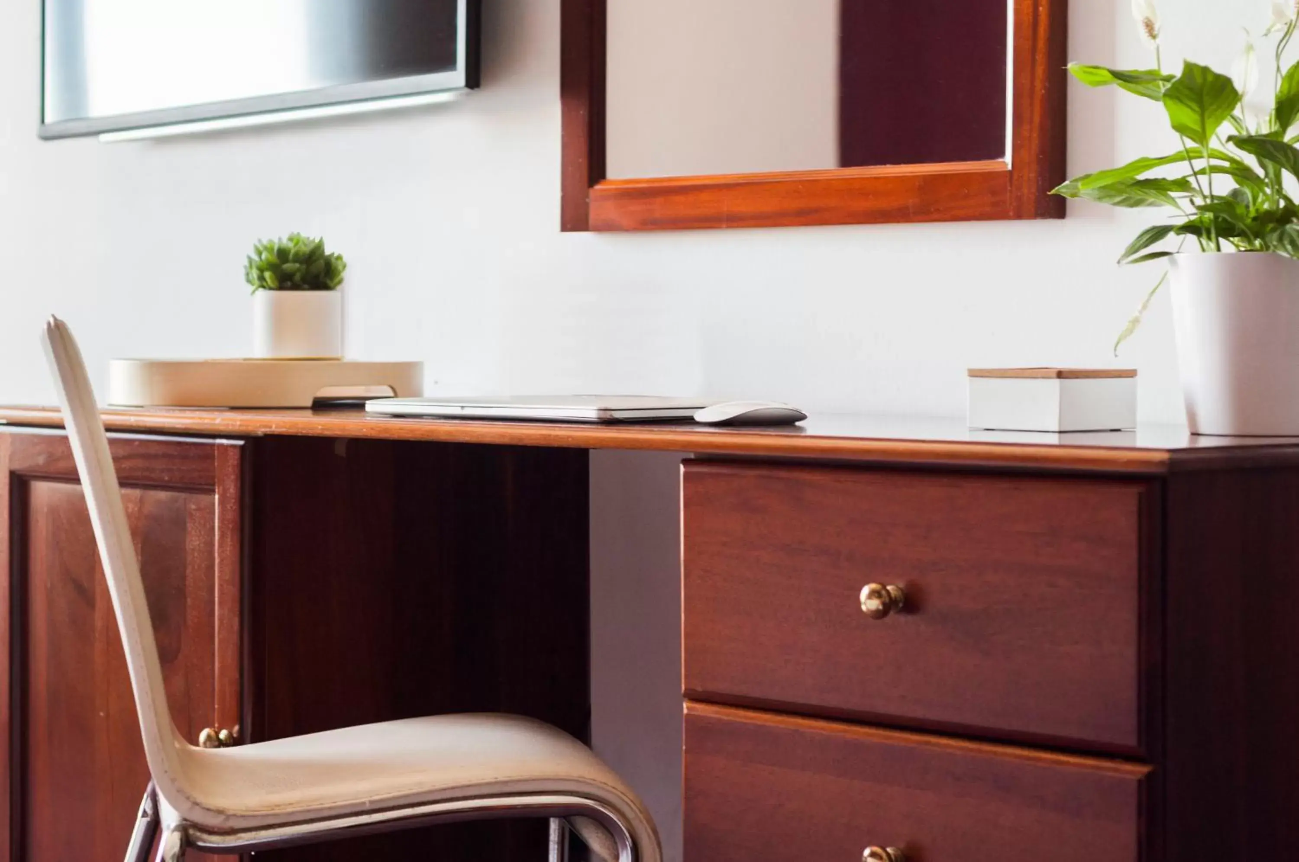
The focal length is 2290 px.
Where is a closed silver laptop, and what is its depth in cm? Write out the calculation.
Position in the image: (547, 408)
Edge pixels: (365, 408), (706, 405)
Size in pixels = √((706 - 365)² + (408 - 405)²) = 341 px
Real size ≈ 30.6 cm
Depth = focal length · real size / size in pixels = 2290 · 30.6 / 341 = 205.5 cm
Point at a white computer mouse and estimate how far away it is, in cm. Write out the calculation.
Position in the image: (750, 413)
Edge pixels: (695, 414), (806, 413)
Size in pixels = √((806 - 695)² + (414 - 413)²) = 111 px
Real size ≈ 9.6 cm
Depth = focal length · real size / size in pixels = 2290 · 9.6 / 111 = 198.1 cm
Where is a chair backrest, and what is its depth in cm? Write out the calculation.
Position in the image: (118, 558)
Edge pixels: (52, 317), (173, 804)
Size in pixels = √((173 - 52)² + (804 - 317)²) = 502 px
Real size ≈ 40.5 cm
Depth = focal length · real size / size in pixels = 2290 · 40.5 / 502 = 184.8 cm
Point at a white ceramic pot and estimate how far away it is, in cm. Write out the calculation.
Position in the image: (298, 325)
Edge pixels: (252, 323), (342, 326)
Size in pixels = √((342 - 252)² + (326 - 323)²) = 90 px
Real size ≈ 9.8 cm
Depth = focal length · real size / size in pixels = 2290 · 9.8 / 90 = 249.4 cm
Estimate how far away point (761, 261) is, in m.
2.446
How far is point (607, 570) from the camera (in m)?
2.576
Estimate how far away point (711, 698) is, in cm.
189.6
